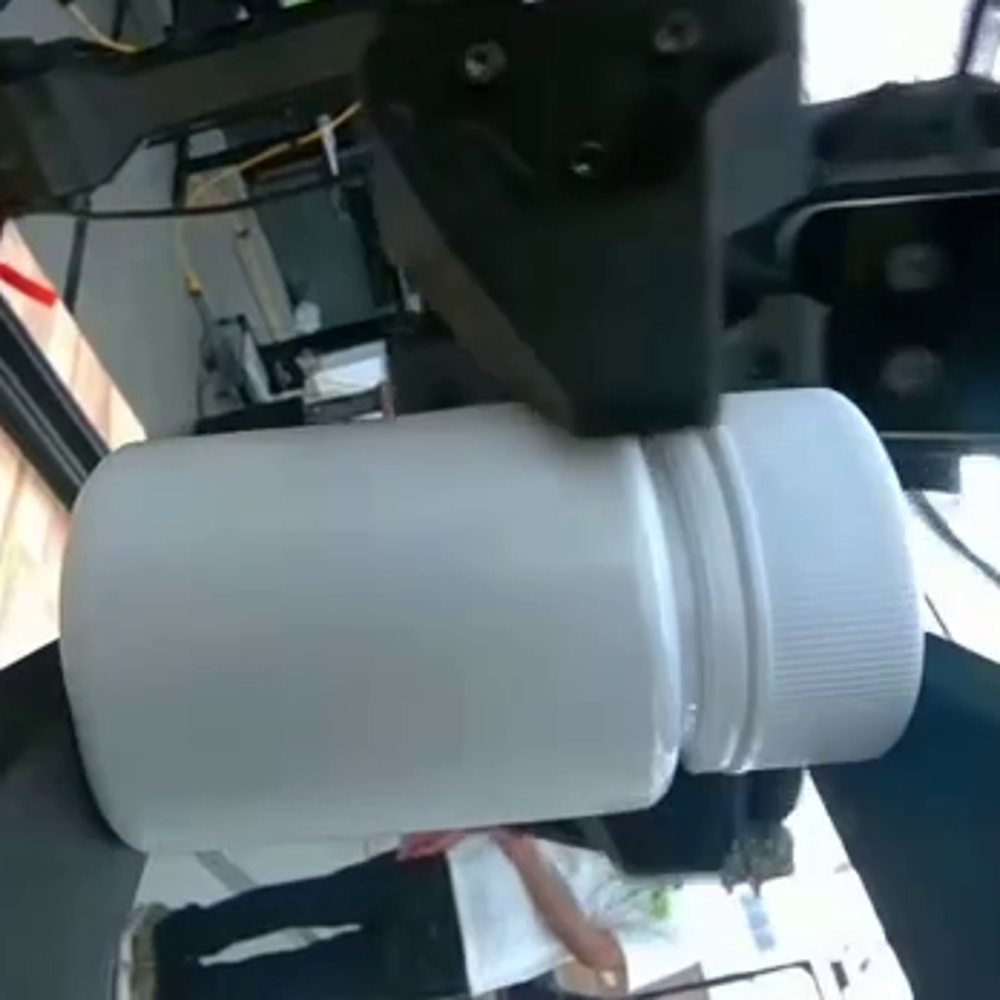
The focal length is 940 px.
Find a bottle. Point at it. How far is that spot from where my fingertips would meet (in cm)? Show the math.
Where the fingertips would meet: pixel (502, 636), depth ≈ 10.9 cm
Bottle: pixel (429, 616), depth ≈ 7.4 cm
Ahead = object depth - fingertip depth = 7.4 - 10.9 = -3.5 cm
Right of the fingertips ≈ -0.9 cm
Down from the fingertips ≈ -0.7 cm
Straight-line distance = √(ahead² + right² + down²) = √((-3.5)² + (-0.9)² + (-0.7)²) = 3.7 cm
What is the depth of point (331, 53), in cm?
49.2
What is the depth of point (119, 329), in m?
3.21
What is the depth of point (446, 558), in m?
0.07
